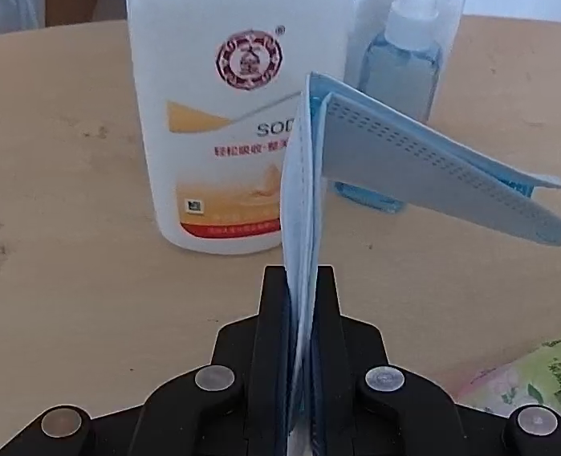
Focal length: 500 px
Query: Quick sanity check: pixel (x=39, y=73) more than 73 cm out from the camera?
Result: No.
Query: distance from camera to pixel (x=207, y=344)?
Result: Approx. 20.0 cm.
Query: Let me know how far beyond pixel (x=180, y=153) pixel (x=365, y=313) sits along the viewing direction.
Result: Approx. 3.1 cm.
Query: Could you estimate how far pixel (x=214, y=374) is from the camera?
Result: Approx. 8.4 cm.
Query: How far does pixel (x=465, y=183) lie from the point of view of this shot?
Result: Approx. 13.0 cm.
